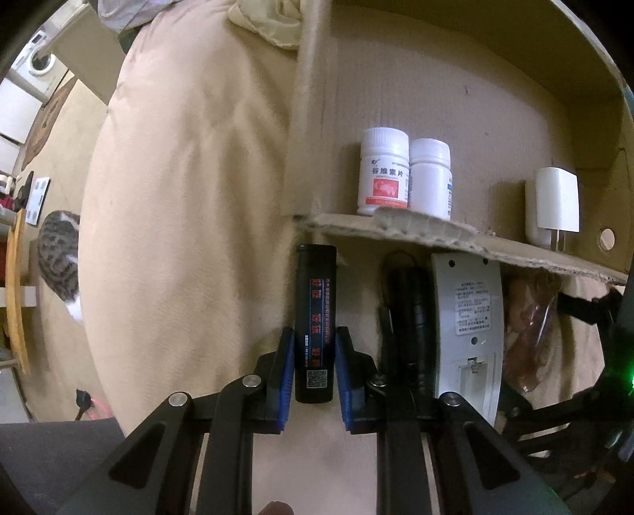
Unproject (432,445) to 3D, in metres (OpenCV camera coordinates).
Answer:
(0.039, 0.058, 0.058)

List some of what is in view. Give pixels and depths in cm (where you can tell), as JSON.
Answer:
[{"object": "striped cat", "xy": [60, 258]}, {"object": "white charger plug", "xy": [557, 206]}, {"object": "black flashlight", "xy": [412, 317], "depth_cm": 11.7}, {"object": "cardboard box", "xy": [396, 99], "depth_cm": 12.2}, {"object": "black cylinder", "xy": [316, 317], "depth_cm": 11.2}]

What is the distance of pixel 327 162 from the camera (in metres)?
0.130

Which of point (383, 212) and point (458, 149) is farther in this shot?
point (458, 149)

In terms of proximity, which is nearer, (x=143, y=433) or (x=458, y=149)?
(x=143, y=433)

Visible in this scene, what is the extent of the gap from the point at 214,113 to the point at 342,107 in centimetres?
8.7

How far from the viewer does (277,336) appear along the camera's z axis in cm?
12.5

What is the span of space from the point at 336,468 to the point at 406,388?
4.00 inches

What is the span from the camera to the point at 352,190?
0.131 meters

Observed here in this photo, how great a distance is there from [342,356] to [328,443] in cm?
7.4

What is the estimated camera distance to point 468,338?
0.359 feet

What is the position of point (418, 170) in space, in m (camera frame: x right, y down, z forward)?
(0.054, -0.052, 0.113)

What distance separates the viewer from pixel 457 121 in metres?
0.123

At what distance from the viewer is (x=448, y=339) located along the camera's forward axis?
0.364 feet

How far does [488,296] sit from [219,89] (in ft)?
0.739

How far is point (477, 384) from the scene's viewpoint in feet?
0.349

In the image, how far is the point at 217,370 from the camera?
0.123 metres
